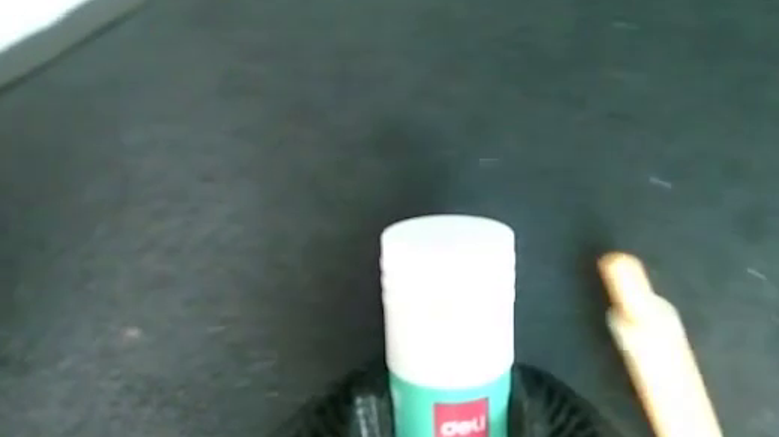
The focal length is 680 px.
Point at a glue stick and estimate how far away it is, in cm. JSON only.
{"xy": [447, 267], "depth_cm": 10.7}
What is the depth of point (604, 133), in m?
0.128
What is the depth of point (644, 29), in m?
0.123
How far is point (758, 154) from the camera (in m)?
0.132
